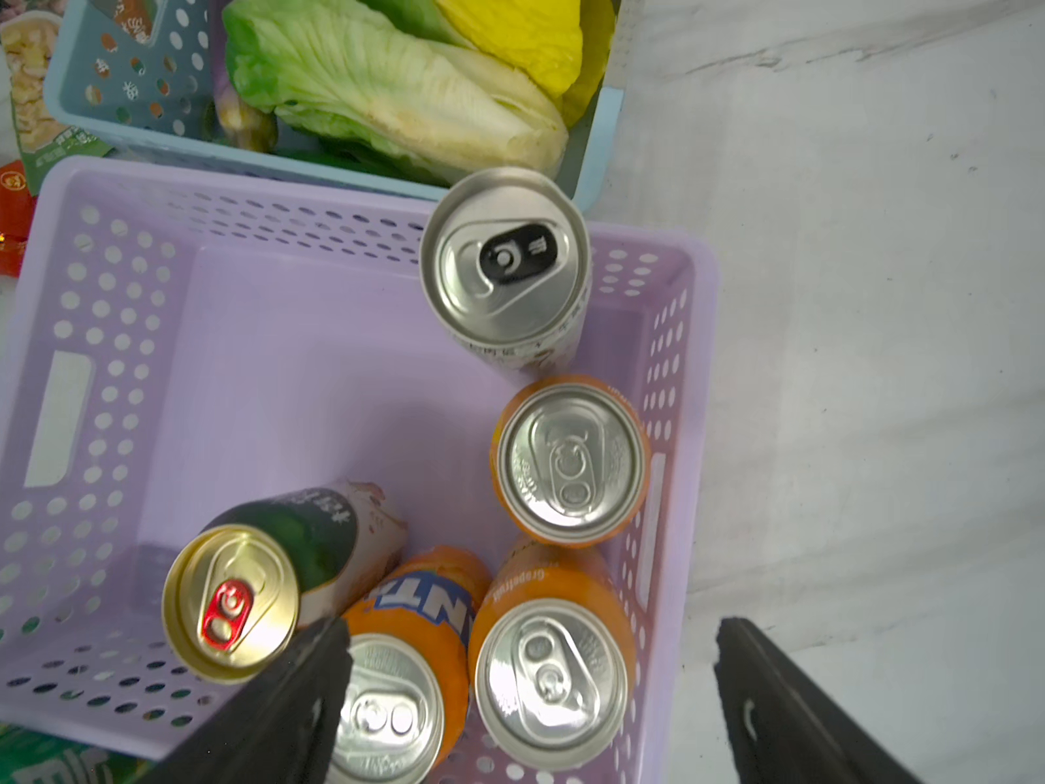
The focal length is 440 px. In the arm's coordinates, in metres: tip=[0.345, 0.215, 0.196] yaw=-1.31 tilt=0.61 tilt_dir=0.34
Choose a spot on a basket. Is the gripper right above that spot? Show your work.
Basket: at (93, 304)
Spot straight below the gripper: (548, 561)
Gap right in the picture ≈ -0.256 m
Gap up in the picture ≈ 0.115 m
Picture right, in the arm's axes = (cos(yaw), sin(yaw)) = (cos(-1.31), sin(-1.31)) = (0.258, -0.966)
Picture up, in the arm's axes = (-sin(yaw), cos(yaw)) = (0.966, 0.258)
Move = gap right × picture right + gap up × picture up = -0.256 × (0.258, -0.966) + 0.115 × (0.966, 0.258) = (0.045, 0.277) m
New position = tip + move = (0.345, 0.215) + (0.045, 0.277) = (0.390, 0.492) m
Length of the move = √(0.045² + 0.277²) = 0.281 m
Lined up (within 0.02 m)? 0.281 ≥ 0.02, so no
